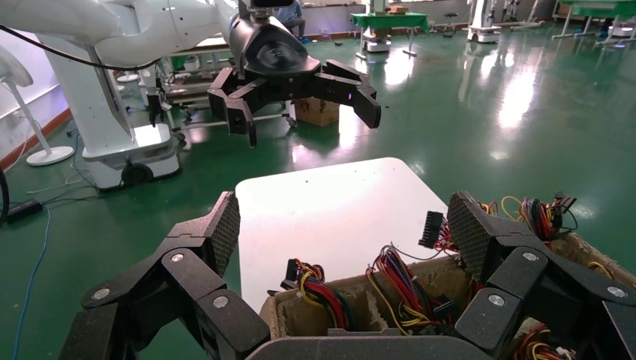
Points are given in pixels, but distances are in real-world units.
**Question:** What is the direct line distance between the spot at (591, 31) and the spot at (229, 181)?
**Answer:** 7.27 m

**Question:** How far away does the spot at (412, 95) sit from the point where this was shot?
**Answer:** 3.54 m

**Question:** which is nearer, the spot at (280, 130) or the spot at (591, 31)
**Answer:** the spot at (280, 130)

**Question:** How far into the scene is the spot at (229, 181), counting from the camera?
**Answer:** 2.26 m

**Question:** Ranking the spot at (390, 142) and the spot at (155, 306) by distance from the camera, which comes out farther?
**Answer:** the spot at (390, 142)

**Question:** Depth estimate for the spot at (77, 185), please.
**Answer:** 2.24 m

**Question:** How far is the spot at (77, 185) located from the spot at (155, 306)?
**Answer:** 2.70 m

